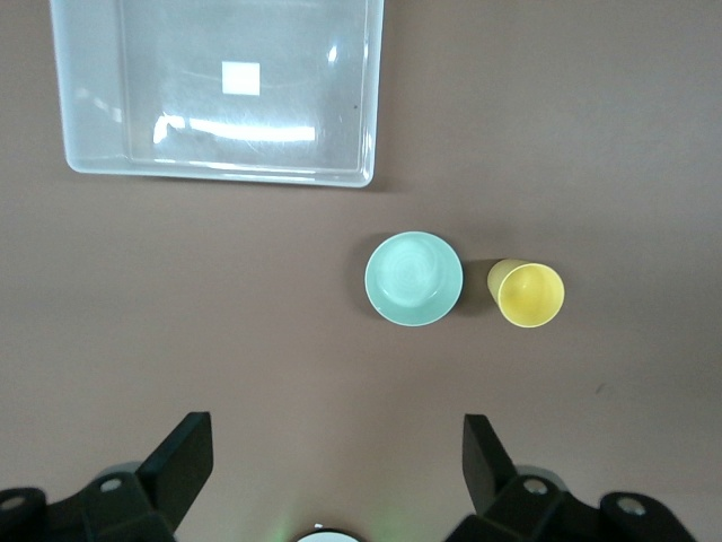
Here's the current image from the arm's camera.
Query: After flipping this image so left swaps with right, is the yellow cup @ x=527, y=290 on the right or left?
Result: Left
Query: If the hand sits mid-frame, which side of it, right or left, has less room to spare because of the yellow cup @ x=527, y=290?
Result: Right
